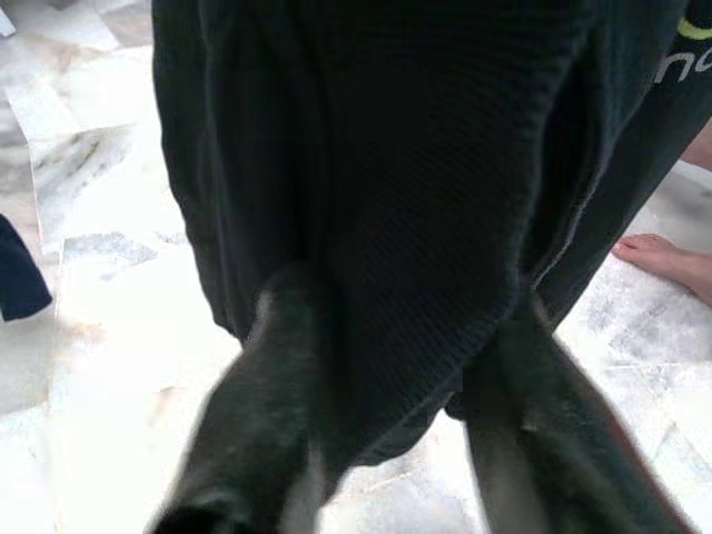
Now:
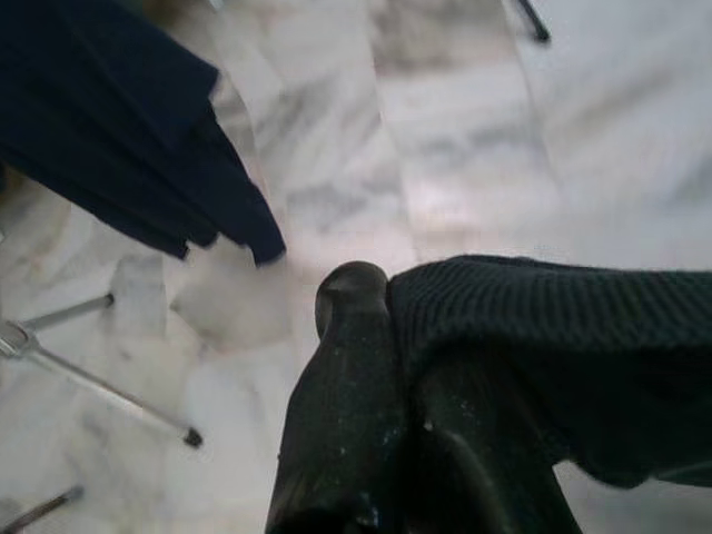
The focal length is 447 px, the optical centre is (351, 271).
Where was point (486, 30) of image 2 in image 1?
hidden
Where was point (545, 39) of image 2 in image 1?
hidden
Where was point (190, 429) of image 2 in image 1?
out of view
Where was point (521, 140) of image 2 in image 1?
hidden
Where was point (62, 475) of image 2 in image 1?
out of view
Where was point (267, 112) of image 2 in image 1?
[53, 151]
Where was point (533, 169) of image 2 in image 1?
hidden
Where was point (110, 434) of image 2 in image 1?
out of view
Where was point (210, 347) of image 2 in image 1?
out of view
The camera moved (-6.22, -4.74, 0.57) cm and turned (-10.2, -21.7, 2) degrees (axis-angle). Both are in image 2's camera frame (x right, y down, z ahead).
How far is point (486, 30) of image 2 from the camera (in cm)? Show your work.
In image 1: hidden, so can't triangulate
Depth: about 89.6 cm
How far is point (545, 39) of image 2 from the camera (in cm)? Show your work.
In image 1: hidden, so can't triangulate
Depth: about 84.9 cm
